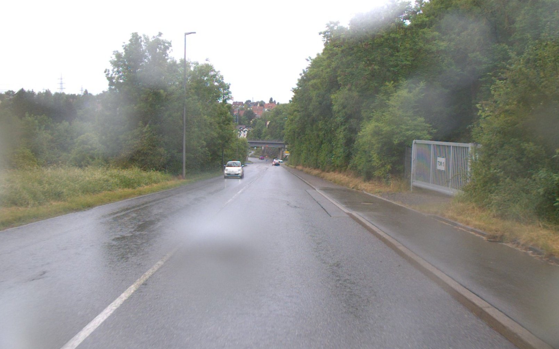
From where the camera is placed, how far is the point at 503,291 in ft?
20.7

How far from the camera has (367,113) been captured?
32342 millimetres

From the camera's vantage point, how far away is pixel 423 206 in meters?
17.8

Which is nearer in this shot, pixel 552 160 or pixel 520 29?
pixel 552 160

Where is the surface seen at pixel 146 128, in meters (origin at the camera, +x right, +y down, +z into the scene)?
(-9.04, -3.00, 38.17)

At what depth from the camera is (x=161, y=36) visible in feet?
131

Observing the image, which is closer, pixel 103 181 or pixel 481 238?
pixel 481 238

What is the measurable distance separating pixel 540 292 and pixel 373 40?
26912mm

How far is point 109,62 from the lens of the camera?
39.8 meters

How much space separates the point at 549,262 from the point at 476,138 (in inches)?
349

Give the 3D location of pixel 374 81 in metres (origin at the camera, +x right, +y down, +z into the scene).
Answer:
(5.44, -5.09, 32.04)

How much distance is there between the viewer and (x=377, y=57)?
35.5m

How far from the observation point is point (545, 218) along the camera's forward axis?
11.7 meters

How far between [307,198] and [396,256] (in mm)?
13554

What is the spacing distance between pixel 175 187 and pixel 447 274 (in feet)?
84.0

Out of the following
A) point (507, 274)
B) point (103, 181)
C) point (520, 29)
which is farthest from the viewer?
point (520, 29)

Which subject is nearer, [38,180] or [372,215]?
[372,215]

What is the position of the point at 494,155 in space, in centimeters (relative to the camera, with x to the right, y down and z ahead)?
(575, -48, 1502)

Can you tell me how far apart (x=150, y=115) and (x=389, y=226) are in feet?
101

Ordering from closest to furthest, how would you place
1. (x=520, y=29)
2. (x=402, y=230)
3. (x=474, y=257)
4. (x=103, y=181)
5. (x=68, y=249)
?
(x=474, y=257) < (x=68, y=249) < (x=402, y=230) < (x=103, y=181) < (x=520, y=29)

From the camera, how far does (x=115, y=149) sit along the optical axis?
39693mm

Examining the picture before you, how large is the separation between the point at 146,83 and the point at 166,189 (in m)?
11.7

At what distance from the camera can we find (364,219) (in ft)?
45.0
